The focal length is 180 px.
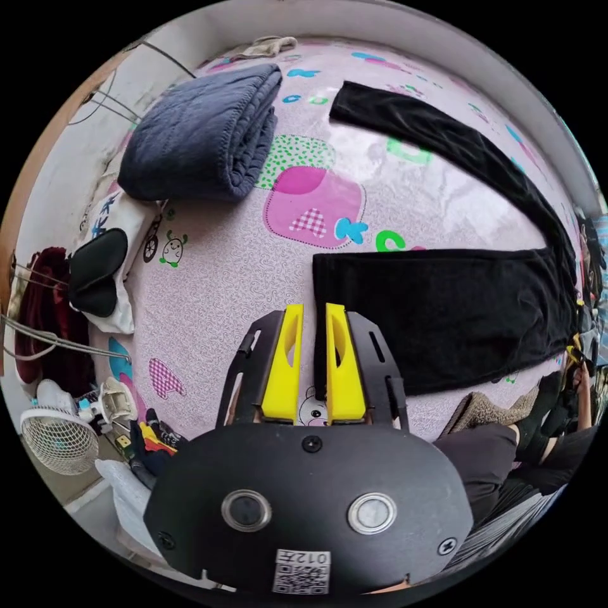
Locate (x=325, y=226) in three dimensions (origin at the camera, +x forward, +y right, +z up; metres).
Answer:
(0.208, 0.025, 0.102)

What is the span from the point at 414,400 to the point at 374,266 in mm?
189

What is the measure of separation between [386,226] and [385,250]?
3.3cm

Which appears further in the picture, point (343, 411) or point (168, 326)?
point (168, 326)

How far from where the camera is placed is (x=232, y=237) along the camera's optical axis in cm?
21.9

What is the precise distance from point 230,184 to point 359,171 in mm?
173

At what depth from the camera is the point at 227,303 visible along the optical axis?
220 mm

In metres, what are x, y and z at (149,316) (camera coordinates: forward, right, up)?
(0.234, -0.270, -0.015)

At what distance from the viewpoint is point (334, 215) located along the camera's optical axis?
206mm

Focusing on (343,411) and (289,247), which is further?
(289,247)

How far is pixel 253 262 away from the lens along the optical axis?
0.216m

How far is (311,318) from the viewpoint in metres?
0.212

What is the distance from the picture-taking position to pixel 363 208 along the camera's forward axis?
0.663ft

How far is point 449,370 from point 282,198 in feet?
1.089

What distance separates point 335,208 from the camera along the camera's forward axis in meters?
0.206

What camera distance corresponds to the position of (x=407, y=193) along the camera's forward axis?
0.194m

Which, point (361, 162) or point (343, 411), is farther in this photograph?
point (361, 162)

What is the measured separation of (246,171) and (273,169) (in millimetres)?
41

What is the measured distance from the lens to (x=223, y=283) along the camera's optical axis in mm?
221

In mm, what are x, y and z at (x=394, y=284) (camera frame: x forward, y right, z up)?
(198, 107, 28)

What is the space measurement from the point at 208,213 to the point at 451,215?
36.5 centimetres
